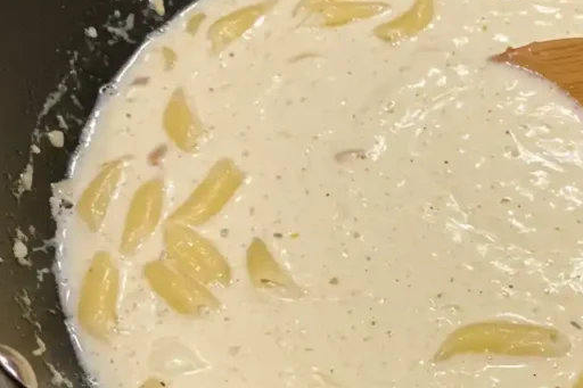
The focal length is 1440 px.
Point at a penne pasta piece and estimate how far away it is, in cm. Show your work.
Location: (503, 340)
Edge pixels: (443, 340), (568, 339)
Span in pixels = sqrt((568 - 443)^2 + (340 - 339)^2) = 125 px
Physical span ≈ 3.7 cm
Depth = focal length * physical span / span in pixels = 1440 * 3.7 / 125 = 42.6 cm
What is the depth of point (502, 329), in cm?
42.3
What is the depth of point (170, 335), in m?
0.43
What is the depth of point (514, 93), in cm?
48.5
